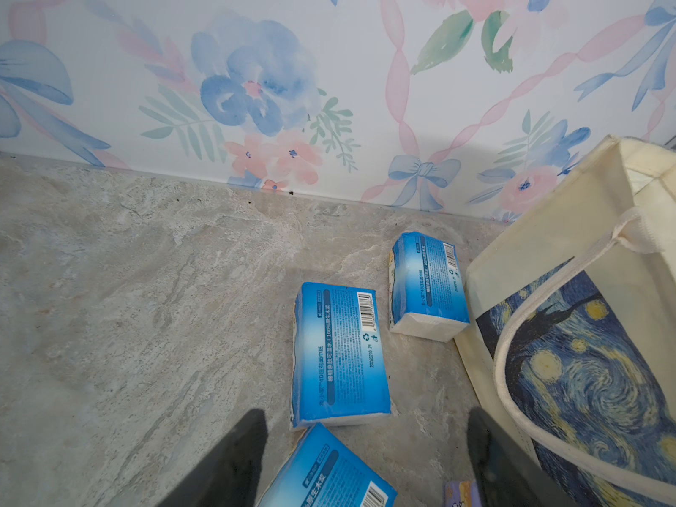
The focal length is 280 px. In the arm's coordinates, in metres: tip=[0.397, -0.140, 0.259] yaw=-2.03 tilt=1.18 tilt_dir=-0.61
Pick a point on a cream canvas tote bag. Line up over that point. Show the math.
Cream canvas tote bag: at (583, 227)
Going straight down, the gripper lands at: (293, 469)
Gap right in the image ≈ 0.218 m
Gap up in the image ≈ 0.166 m
Image right, in the arm's axes = (cos(yaw), sin(yaw)) = (cos(-2.03), sin(-2.03)) = (-0.443, -0.896)
Image up, in the arm's axes = (-sin(yaw), cos(yaw)) = (0.896, -0.443)
Move = gap right × image right + gap up × image up = 0.218 × (-0.443, -0.896) + 0.166 × (0.896, -0.443) = (0.052, -0.269) m
Target = tip + move = (0.397, -0.140) + (0.052, -0.269) = (0.449, -0.409) m
Length of the move = √(0.052² + (-0.269)²) = 0.274 m
Lined up to begin with (within 0.02 m)? 0.274 ≥ 0.02, so no
